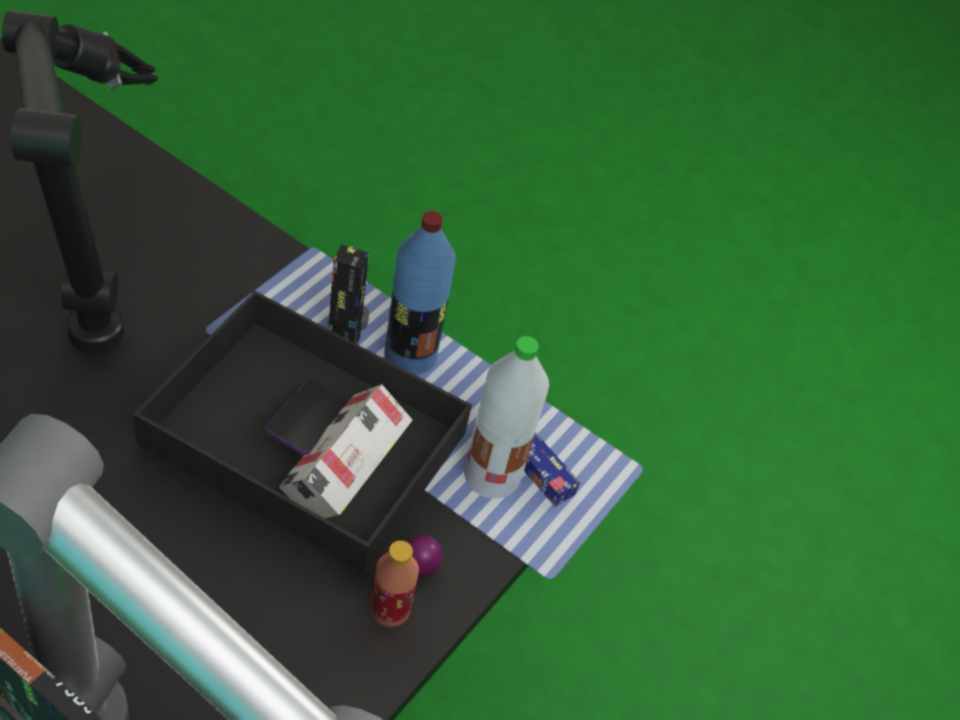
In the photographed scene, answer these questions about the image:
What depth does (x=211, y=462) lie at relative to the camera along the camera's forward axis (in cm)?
173.5

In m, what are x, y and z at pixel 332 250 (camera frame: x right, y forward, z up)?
(-0.380, 3.134, 0.282)

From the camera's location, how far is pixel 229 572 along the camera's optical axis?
5.589 feet

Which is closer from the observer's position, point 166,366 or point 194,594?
point 194,594

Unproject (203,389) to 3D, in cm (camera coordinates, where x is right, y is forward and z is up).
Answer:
(-43.0, 189.1, -4.6)

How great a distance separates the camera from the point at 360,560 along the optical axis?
1709mm

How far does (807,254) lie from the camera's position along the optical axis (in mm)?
3390

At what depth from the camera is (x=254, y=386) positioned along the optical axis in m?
1.909

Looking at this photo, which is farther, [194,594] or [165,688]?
[165,688]

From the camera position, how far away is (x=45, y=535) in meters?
1.085

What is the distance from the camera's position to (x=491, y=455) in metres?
1.764

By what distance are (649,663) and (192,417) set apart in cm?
116.3

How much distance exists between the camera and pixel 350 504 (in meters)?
1.797

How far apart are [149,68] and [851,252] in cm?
208.5

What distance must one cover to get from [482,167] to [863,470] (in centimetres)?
131.9

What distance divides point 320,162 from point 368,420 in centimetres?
169.9
